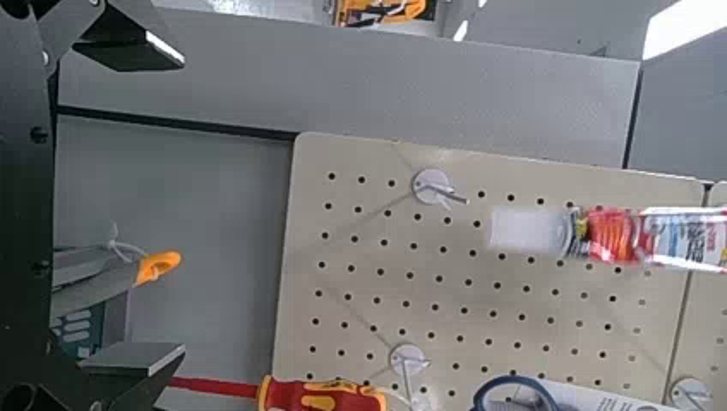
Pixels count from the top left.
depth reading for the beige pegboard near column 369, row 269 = 362 mm
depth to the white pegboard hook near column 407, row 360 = 367 mm
